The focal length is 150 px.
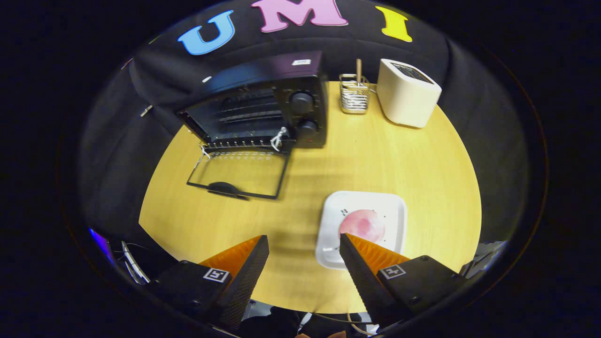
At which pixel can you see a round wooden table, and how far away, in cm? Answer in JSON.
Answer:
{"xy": [422, 159], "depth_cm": 28.0}

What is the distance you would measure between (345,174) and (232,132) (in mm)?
358

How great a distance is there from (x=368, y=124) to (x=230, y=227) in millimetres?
440

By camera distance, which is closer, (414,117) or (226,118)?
(414,117)

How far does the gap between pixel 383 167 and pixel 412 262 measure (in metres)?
0.27

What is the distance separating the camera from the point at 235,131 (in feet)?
1.37

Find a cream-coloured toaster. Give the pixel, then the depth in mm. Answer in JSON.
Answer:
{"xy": [407, 92], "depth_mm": 236}

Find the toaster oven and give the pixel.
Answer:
(262, 105)

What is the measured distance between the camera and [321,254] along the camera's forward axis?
238mm

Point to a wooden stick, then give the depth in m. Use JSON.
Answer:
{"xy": [358, 71], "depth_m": 0.331}

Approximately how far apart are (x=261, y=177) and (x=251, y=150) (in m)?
0.10

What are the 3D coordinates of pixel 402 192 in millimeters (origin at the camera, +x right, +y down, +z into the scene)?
(194, 40, 260)

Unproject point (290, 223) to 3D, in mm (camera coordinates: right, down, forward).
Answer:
(-26, 106, 280)

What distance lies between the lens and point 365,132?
34.9cm

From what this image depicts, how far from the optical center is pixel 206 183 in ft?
1.17

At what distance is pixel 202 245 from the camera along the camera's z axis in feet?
0.90

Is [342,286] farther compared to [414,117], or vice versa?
[414,117]

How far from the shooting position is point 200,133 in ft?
1.13

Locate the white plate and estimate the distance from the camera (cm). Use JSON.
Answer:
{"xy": [395, 206], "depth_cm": 25.1}

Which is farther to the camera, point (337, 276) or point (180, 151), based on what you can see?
point (180, 151)

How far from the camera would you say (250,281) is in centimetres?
7.8

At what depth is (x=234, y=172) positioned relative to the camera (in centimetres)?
35.6

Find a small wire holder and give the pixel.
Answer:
[354, 96]
